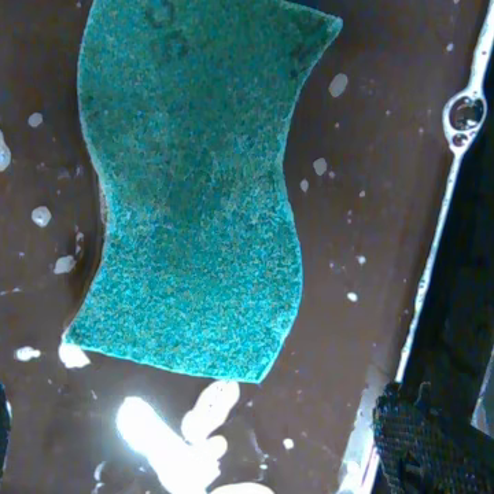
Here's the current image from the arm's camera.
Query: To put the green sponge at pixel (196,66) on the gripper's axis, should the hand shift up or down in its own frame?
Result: up
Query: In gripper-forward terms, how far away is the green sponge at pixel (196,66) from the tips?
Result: 8.8 centimeters
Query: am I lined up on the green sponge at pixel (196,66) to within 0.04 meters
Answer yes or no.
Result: no
